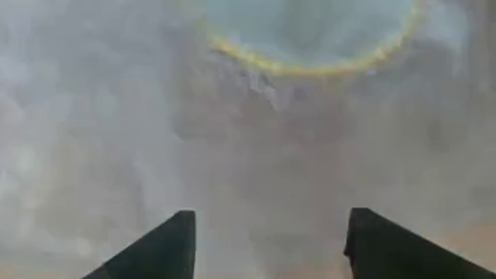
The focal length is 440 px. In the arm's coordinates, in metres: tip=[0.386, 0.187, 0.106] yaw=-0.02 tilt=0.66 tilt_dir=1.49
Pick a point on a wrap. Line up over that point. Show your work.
Wrap: at (200, 136)
Spot straight below the gripper: (238, 256)
Error right in the picture ~ -0.021 m
Error up in the picture ~ 0.064 m
Picture right, in the arm's axes = (cos(yaw), sin(yaw)) = (cos(-0.02), sin(-0.02)) = (1.000, -0.020)
Picture up, in the arm's axes = (-sin(yaw), cos(yaw)) = (0.020, 1.000)
Move = error right * picture right + error up * picture up = -0.021 * (1.000, -0.020) + 0.064 * (0.020, 1.000) = (-0.020, 0.064) m
New position = tip + move = (0.386, 0.187) + (-0.020, 0.064) = (0.366, 0.251) m
Distance to move = sqrt((-0.020)**2 + 0.064**2) = 0.067 m
Lined up before moving (within 0.02 m)? 0.067 >= 0.02, so no
